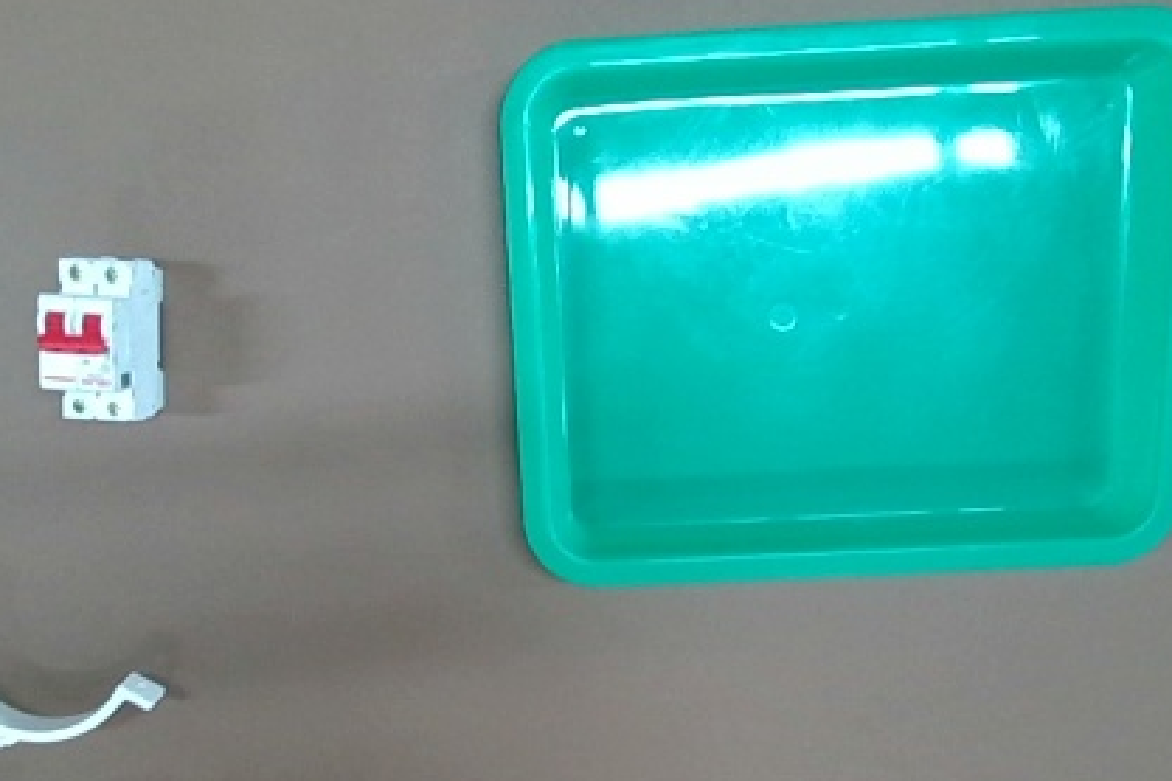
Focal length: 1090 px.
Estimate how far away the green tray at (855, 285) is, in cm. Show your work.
Real span ≈ 26.3 cm
Edge pixels: (854, 25), (885, 572)
Apparent span = √((885 - 854)² + (572 - 25)²) = 548 px
Depth = focal length · real span / apparent span = 1090 · 26.3 / 548 = 52.3 cm
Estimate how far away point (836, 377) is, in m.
0.559
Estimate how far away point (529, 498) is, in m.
0.563
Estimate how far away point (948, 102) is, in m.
0.526
